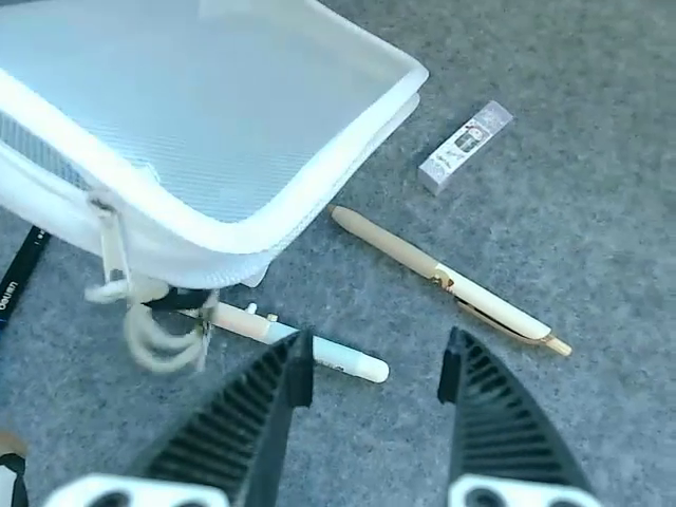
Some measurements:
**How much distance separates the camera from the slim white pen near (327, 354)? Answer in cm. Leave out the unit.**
23.4

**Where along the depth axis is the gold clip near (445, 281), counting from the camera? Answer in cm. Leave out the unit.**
24.3

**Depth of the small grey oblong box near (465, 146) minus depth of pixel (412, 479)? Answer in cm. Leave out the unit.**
3.5

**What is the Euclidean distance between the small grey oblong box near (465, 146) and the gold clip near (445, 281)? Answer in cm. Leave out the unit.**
7.5

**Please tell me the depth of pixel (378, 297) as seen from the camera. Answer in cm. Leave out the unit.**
24.9

